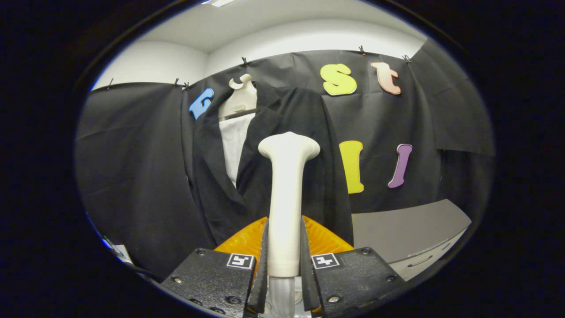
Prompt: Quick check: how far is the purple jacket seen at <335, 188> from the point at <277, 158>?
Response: purple jacket not found

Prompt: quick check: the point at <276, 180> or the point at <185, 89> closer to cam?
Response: the point at <276, 180>

